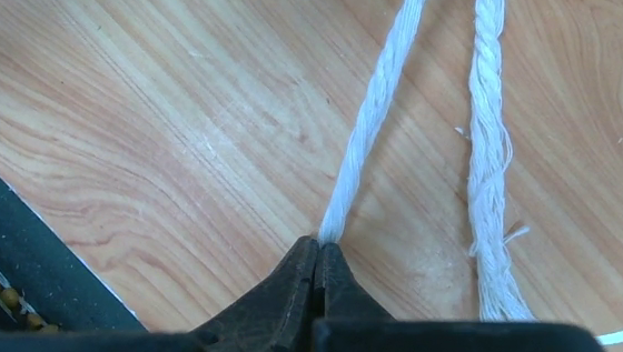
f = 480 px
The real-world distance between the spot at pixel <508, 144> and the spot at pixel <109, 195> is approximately 128 mm.
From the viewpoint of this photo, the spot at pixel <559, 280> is 146 mm away.
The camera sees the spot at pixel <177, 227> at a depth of 155 mm.
